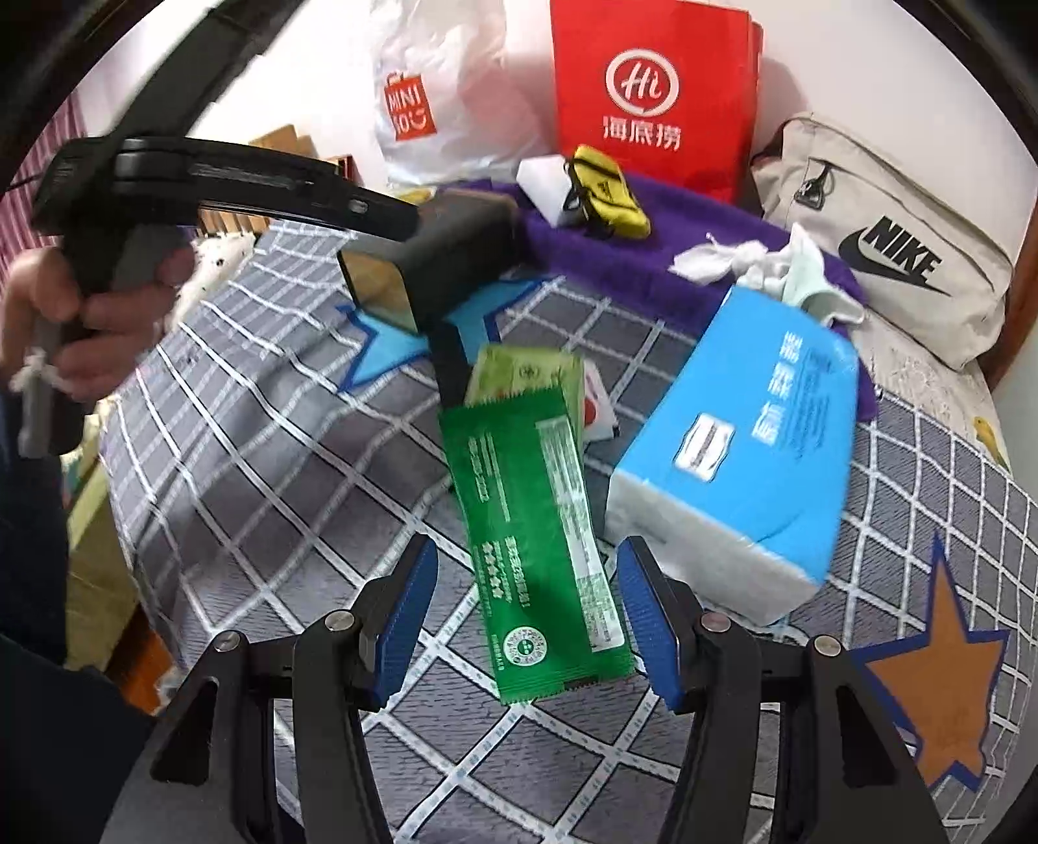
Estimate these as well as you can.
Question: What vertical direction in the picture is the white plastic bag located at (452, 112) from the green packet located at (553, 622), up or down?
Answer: Up

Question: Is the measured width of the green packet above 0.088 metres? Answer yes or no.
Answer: No

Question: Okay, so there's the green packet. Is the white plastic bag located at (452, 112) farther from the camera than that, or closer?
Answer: Farther

